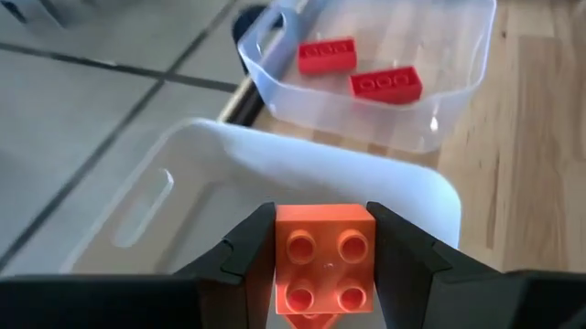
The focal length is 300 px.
Estimate how far from the lens the surface at 185,106 is. Measure in m. Roughly is fine.
Answer:
1.73
Estimate how far from the lens the orange-red block located at 322,269 is. Measure in m. Roughly is fine.
Answer:
0.09
Estimate how far from the lens the surface at 416,171 is. Measure in m. Roughly is fine.
Answer:
0.17
